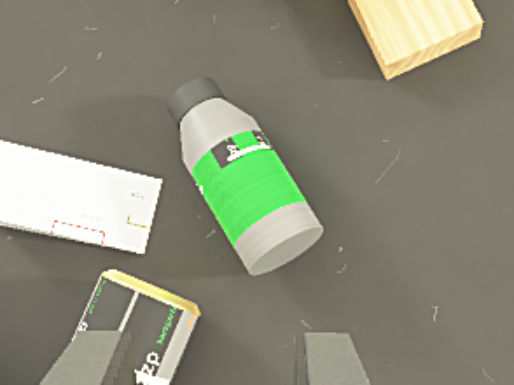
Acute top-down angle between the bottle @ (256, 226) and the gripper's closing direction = 59°
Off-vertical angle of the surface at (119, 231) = 73°
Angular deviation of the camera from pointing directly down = 19°
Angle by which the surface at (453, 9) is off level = 0°
